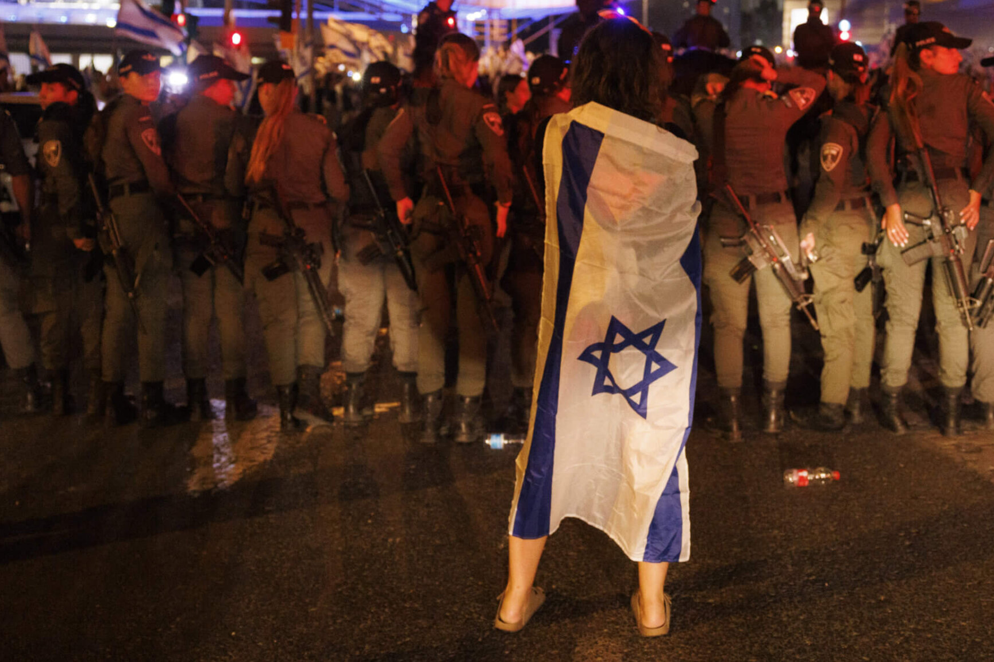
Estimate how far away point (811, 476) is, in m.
5.020
